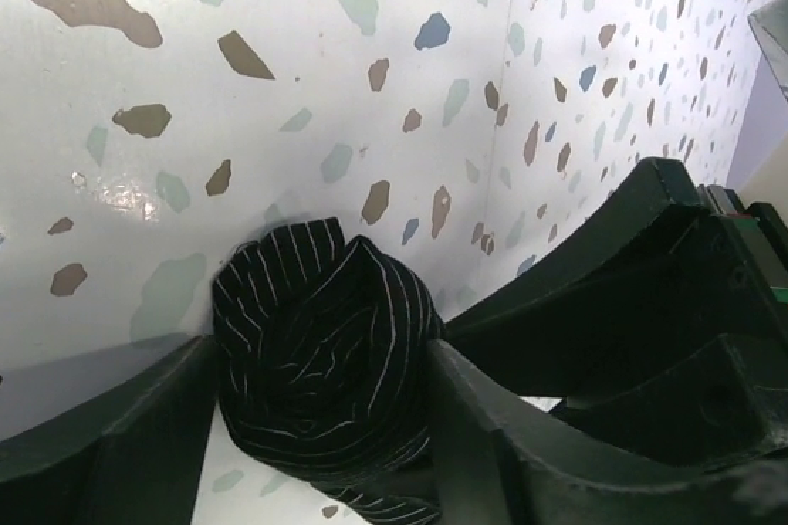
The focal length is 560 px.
Q1. If I wanted my jaws lined up with the striped cloth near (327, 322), how far would I slide sideways? Reply in plain English.
A1. Just about 0.2 centimeters right.

Q2. Along the direction of approach, how far does the striped cloth lie ahead of the tips? Reply in plain English.
A2. Around 0.7 centimeters forward.

